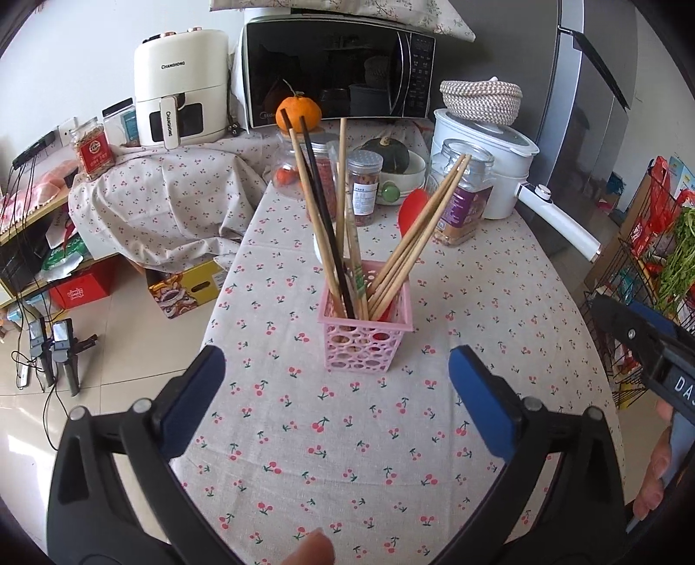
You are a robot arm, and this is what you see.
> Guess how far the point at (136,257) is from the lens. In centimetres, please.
53.2 cm
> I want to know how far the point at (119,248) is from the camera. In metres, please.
0.505 m
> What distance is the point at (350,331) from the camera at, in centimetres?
22.4 cm
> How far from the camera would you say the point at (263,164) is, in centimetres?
58.7 cm
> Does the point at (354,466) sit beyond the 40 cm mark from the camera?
no
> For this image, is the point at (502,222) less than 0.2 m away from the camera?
no
